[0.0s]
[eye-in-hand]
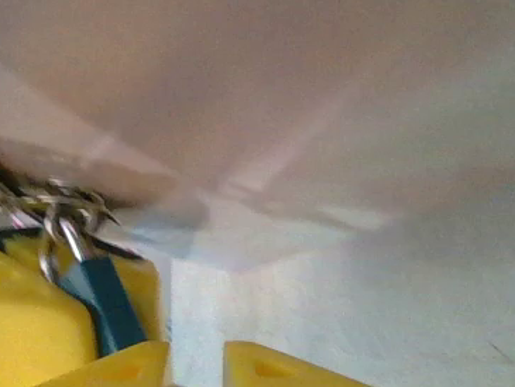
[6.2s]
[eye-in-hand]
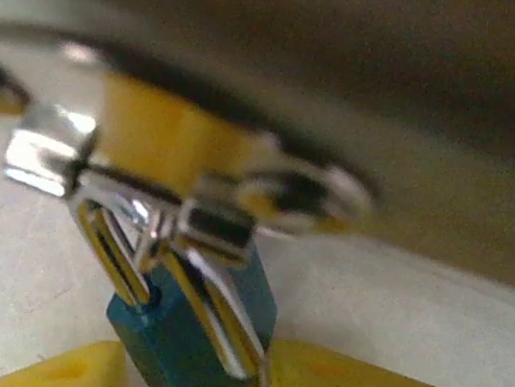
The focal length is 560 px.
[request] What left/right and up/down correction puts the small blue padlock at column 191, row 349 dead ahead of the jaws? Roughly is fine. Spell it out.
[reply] zero centimetres left, then one centimetre up
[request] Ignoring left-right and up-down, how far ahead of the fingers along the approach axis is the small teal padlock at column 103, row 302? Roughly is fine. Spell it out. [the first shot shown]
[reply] one centimetre
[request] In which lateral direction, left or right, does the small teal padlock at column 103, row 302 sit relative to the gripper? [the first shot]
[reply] left
